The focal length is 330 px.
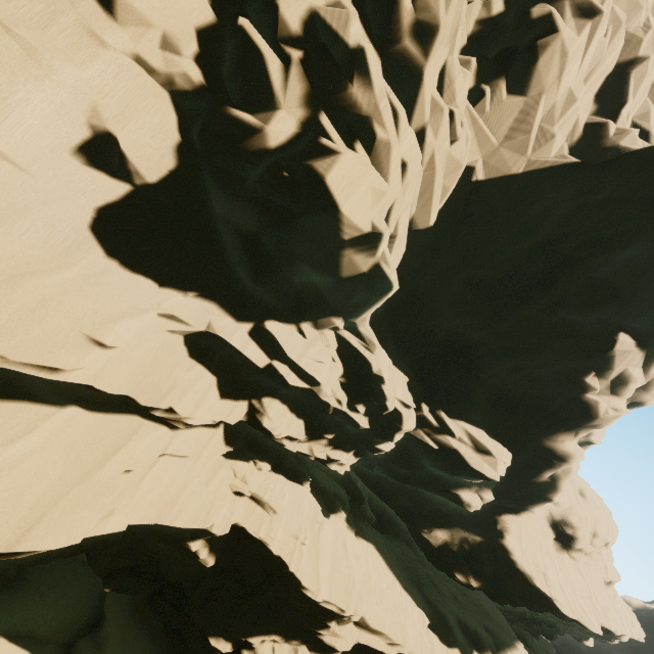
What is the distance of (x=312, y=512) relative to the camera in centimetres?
1697

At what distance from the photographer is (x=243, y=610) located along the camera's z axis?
14.9 m

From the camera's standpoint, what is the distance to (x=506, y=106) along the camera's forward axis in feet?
48.2

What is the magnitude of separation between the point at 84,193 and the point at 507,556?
29346mm

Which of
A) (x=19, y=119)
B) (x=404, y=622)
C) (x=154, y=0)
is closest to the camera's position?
(x=19, y=119)

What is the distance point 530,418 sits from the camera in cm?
2166

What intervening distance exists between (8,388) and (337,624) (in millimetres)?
17093

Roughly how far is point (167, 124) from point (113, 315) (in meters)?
4.45

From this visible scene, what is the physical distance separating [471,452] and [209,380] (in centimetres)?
1597

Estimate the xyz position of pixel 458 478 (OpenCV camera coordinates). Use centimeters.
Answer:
(898, 1038, 2238)

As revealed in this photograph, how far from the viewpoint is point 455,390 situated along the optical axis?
2111 centimetres

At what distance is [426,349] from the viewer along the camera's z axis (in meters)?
22.2

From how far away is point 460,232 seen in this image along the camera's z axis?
17.8 m

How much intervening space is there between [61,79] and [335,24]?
587 centimetres

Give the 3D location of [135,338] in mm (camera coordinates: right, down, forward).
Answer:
(-4774, 293, 8148)

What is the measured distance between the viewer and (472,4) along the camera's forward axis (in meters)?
13.2

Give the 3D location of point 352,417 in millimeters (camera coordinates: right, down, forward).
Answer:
(1183, 4272, 15445)

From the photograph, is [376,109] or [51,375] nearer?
[51,375]

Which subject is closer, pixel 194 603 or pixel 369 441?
pixel 194 603

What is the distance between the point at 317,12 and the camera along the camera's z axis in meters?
7.68

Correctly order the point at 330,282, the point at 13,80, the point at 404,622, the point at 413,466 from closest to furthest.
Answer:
the point at 13,80
the point at 330,282
the point at 404,622
the point at 413,466

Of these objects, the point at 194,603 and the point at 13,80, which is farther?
the point at 194,603

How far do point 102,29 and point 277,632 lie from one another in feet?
71.5
